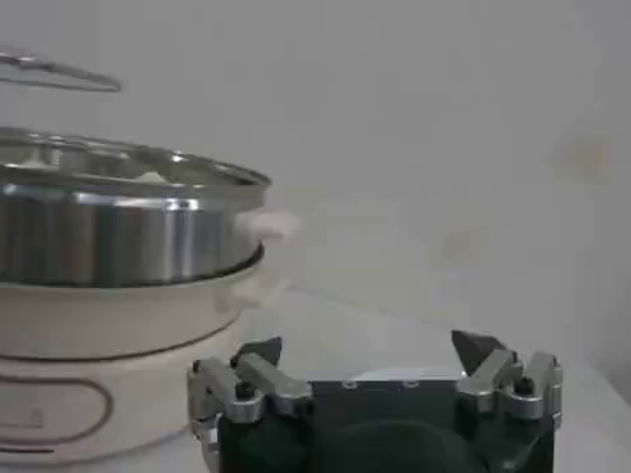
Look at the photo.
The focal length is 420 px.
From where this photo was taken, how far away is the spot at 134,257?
29.7 centimeters
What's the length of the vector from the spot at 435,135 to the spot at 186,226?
47.7 centimeters
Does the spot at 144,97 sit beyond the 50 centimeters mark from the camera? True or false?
True
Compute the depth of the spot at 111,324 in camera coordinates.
30.4 centimeters
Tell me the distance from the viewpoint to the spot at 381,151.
69.0 centimeters
